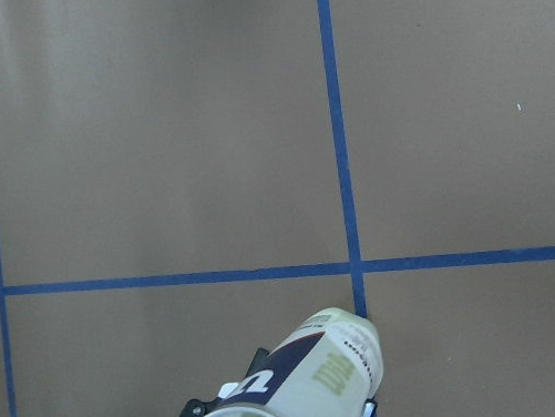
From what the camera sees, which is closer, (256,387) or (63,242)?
(256,387)

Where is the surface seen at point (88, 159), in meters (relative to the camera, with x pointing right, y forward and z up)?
(-0.193, 0.522, 0.050)

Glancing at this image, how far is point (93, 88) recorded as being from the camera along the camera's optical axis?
0.516 m

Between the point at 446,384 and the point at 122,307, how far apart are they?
1.026 feet

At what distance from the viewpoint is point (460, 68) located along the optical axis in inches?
15.56

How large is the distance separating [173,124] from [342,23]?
0.595 ft

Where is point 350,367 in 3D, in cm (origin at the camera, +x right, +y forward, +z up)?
(4.5, 31.2, -9.7)

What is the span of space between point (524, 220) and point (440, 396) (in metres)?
0.155

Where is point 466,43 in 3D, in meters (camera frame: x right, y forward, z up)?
(0.146, 0.393, 0.127)

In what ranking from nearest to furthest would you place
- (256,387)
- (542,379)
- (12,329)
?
(256,387), (542,379), (12,329)

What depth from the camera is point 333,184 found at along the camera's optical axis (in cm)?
43.4

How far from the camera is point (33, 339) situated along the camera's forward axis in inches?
21.92

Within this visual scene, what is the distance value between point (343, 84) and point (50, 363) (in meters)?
0.421

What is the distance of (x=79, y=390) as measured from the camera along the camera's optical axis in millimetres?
538

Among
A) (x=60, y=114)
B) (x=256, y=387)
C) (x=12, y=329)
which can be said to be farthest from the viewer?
(x=12, y=329)

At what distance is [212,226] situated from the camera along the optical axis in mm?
476

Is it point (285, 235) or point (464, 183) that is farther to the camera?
point (285, 235)

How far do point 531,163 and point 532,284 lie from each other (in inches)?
3.58

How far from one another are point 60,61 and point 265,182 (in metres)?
0.260

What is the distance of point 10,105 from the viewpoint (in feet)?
1.820

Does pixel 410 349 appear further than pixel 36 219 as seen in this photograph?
No

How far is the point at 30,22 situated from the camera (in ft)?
1.774

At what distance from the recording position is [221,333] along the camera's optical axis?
47.7 cm
